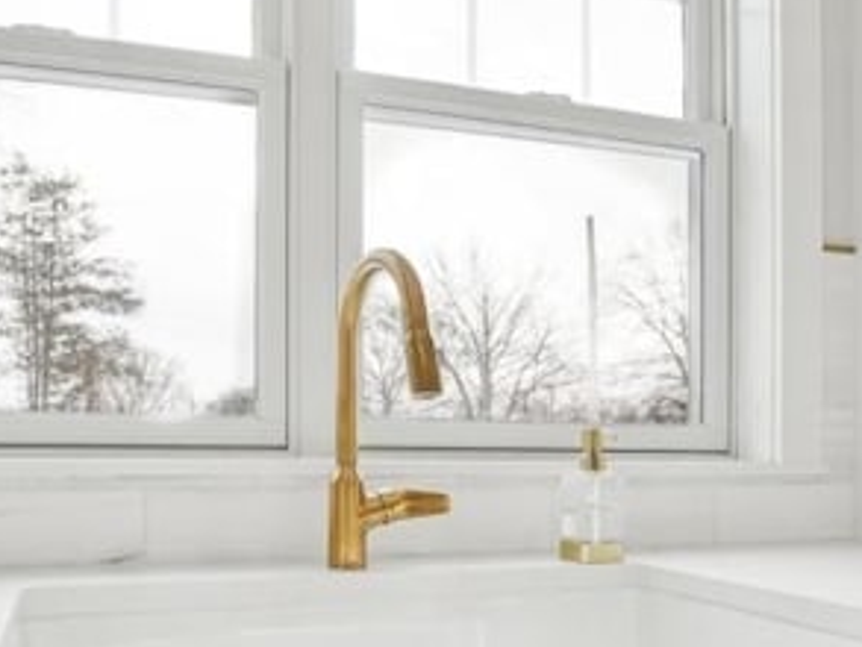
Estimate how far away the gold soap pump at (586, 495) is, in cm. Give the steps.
Endpoints: (590, 426), (589, 564)
Real size: about 19.3 cm
Size in pixels = sqrt((590 - 589)^2 + (564 - 426)^2) = 138 px
Focal length: about 1000 px
Distance = focal length * real size / size in pixels = 1000 * 19.3 / 138 = 139.9 cm
